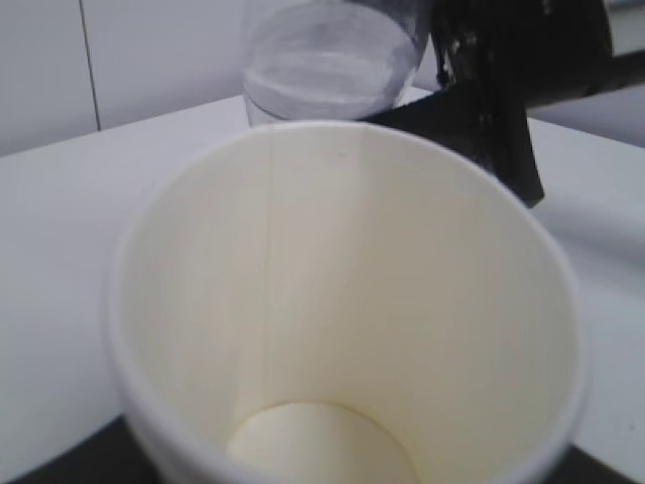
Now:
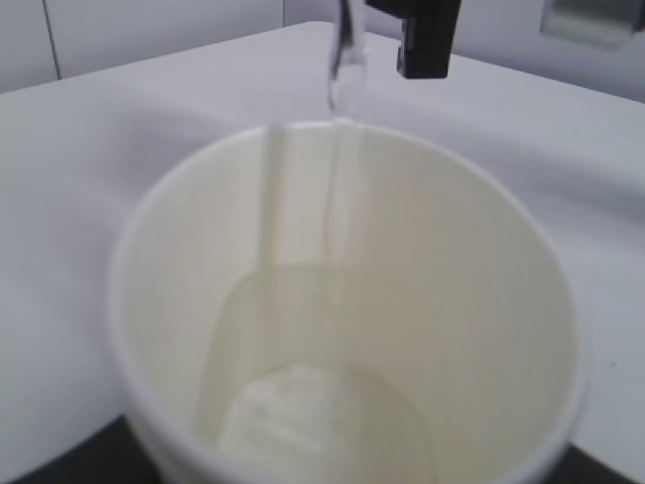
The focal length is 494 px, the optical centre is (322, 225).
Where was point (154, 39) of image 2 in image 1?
[187, 90]
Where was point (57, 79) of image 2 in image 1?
[97, 129]
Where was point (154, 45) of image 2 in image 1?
[187, 96]
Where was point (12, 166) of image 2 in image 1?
[56, 218]
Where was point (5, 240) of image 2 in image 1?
[50, 292]
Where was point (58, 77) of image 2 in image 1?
[98, 127]
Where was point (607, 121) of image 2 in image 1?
[626, 172]
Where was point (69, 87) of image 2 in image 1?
[108, 138]
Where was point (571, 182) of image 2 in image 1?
[591, 236]
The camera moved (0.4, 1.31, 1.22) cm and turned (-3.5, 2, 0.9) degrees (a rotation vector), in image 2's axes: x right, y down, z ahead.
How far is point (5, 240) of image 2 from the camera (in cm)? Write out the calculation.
Match in image 1: (50, 292)
Lens distortion: small
Without the rotation = (50, 292) rotated by (3.5, -2, -0.9) degrees = (30, 267)
Shift in y = 267 - 240 = 27 px
Pixels from centre = 267 - 225 = 42 px
Depth = (focal length * move down - pixels from centre * move ahead) / shift = (494 * 1.31 - 42 * 1.22) / 27 = (647.14 - 51.24) / 27 = 595.9 / 27 = 22.1 cm
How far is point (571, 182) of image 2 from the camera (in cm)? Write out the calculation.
Match in image 1: (591, 236)
Lens distortion: small
Without the rotation = (591, 236) rotated by (3.5, -2, -0.9) degrees = (569, 202)
Shift in y = 202 - 182 = 20 px
Pixels from centre = 202 - 225 = -23 px
Depth = (focal length * move down - pixels from centre * move ahead) / shift = (494 * 1.31 - (-23) * 1.22) / 20 = (647.14 - (-28.06)) / 20 = 675.2 / 20 = 33.8 cm
